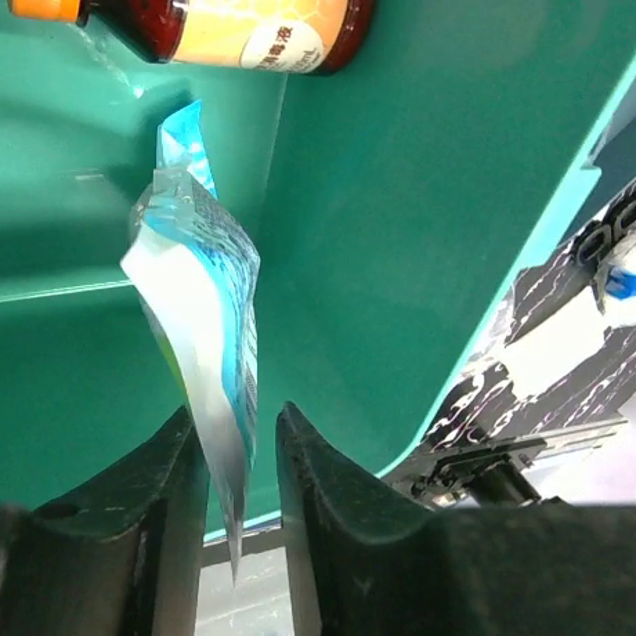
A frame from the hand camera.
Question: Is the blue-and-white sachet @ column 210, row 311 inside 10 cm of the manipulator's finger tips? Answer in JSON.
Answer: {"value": true}

